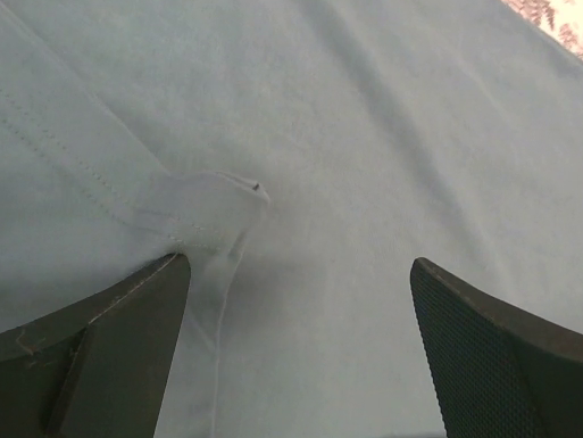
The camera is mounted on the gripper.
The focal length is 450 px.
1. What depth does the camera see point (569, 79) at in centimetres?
Approximately 30.6 cm
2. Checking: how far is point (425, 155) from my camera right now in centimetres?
Approximately 23.5 cm
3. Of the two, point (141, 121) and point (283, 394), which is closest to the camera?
Point (141, 121)
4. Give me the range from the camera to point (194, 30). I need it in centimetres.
Approximately 17.6 cm
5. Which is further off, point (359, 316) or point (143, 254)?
Point (359, 316)
